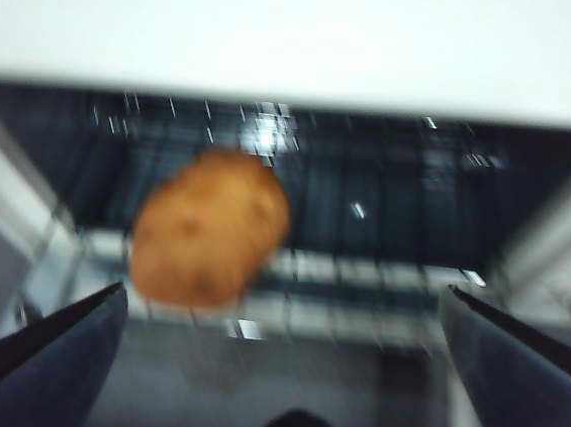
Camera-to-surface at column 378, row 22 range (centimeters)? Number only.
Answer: 16.1
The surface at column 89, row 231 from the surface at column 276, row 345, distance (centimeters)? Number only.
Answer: 13.8
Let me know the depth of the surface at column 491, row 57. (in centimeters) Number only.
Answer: 15.1
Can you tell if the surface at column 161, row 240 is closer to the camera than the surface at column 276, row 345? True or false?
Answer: true
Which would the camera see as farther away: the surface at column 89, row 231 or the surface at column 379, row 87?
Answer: surface at column 89, row 231
